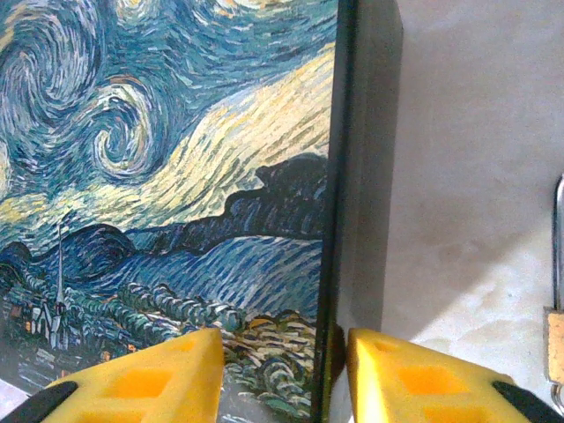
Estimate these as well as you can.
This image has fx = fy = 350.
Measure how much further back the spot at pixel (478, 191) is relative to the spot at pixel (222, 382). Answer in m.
0.048 metres.
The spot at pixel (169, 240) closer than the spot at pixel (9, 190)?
Yes.
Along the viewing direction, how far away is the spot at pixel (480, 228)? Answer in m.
0.143 metres.
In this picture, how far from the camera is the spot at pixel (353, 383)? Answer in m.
0.086 metres.
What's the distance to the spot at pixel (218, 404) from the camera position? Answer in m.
0.095 metres.
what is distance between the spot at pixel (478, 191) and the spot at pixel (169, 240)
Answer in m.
0.123 metres.
